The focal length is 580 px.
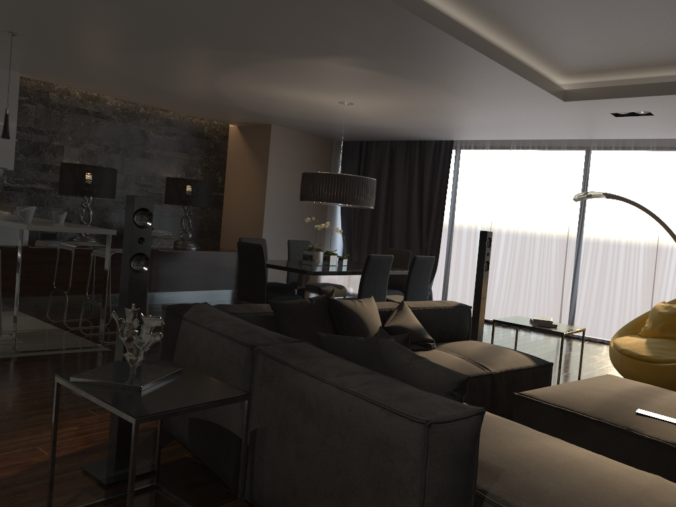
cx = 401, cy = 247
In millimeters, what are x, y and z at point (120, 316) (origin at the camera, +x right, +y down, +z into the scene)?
(-1272, 311, 2624)

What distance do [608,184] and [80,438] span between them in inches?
250

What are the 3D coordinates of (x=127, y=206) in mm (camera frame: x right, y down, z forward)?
(-1232, -183, 2611)

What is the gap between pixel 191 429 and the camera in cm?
279

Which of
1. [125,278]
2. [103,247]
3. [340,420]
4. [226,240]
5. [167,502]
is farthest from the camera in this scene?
[226,240]

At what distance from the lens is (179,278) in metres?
7.47

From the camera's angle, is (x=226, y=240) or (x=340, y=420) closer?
(x=340, y=420)

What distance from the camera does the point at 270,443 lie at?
7.34 feet

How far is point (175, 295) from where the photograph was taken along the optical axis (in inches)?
295

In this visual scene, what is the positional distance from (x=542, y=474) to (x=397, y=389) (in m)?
0.60

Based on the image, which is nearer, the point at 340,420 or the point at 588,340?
the point at 340,420

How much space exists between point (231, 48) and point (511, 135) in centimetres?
385

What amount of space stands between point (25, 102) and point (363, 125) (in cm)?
386

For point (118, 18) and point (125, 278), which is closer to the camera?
point (125, 278)

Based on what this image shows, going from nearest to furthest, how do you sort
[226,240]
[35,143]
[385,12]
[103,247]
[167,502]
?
[167,502] < [385,12] < [103,247] < [35,143] < [226,240]

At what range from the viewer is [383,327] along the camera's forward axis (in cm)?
399

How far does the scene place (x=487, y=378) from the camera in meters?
3.58

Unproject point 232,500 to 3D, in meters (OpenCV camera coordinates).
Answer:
(-0.73, 1.09, 2.50)

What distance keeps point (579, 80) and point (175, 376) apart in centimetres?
432

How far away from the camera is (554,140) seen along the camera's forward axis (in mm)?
7728

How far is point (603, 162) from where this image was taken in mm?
7429

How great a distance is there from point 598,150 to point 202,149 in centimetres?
546

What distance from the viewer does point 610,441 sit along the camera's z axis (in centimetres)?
277
